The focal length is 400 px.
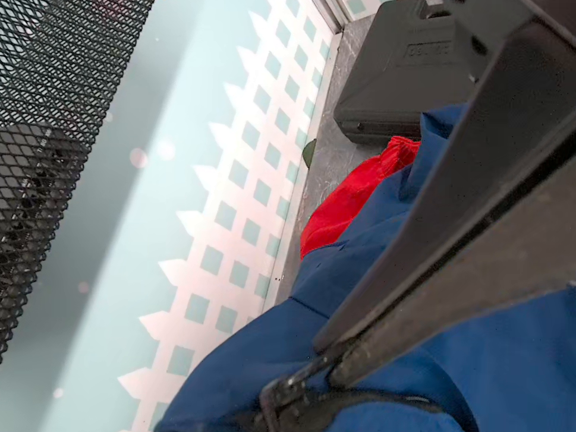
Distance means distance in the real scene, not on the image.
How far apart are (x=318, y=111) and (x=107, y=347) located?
0.48 m

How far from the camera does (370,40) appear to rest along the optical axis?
554 millimetres

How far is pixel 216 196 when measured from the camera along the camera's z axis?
539mm

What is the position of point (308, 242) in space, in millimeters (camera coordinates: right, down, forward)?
(28, 32, 496)

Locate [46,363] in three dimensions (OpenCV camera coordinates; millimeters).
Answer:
(-218, 128, 376)

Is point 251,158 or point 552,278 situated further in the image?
point 251,158

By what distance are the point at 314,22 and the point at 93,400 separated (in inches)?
25.09

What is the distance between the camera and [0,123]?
0.21 m

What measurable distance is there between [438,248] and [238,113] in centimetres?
52.6

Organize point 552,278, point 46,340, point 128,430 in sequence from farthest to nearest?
point 128,430 > point 46,340 > point 552,278

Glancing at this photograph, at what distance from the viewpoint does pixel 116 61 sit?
26.1 centimetres

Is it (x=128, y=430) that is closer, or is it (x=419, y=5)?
(x=128, y=430)

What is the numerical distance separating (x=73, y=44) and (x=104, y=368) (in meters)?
0.30

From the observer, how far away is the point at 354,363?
8.8 cm

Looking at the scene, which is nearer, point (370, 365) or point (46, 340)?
point (370, 365)

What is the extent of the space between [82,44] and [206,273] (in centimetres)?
31.6

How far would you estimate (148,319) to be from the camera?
0.45m

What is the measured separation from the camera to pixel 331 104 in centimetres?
65.4

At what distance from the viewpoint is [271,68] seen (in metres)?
0.64

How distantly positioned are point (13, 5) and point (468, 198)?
24.1cm

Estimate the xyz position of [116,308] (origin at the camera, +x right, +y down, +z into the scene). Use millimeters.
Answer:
(-177, 92, 429)

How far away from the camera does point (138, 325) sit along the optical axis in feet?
1.46

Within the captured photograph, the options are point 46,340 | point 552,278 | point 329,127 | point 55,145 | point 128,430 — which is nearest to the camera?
point 552,278
